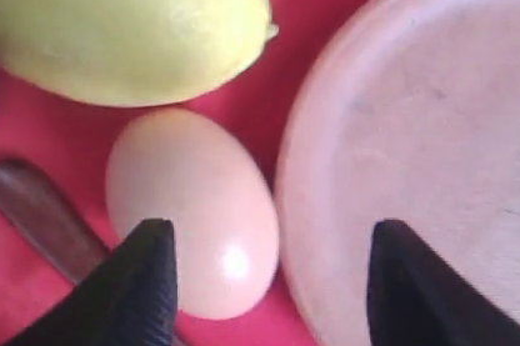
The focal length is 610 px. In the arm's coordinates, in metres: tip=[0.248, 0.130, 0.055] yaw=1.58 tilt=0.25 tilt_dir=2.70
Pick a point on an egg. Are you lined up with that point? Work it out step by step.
Egg: pixel (195, 211)
Where the gripper would land: (259, 211)
Error right in the picture ≈ -0.016 m
Error up in the picture ≈ 0.001 m
Picture right, in the arm's axes = (cos(yaw), sin(yaw)) = (cos(1.58), sin(1.58)) = (-0.009, 1.000)
Picture up, in the arm's axes = (-sin(yaw), cos(yaw)) = (-1.000, -0.009)
Move = error right * picture right + error up * picture up = -0.016 * (-0.009, 1.000) + 0.001 * (-1.000, -0.009) = (-0.001, -0.016) m
Goal = tip + move = (0.248, 0.130) + (-0.001, -0.016) = (0.247, 0.114) m
Length of the move = sqrt((-0.001)^2 + (-0.016)^2) = 0.016 m
Lined up (within 0.02 m)? 0.016 < 0.02, so yes
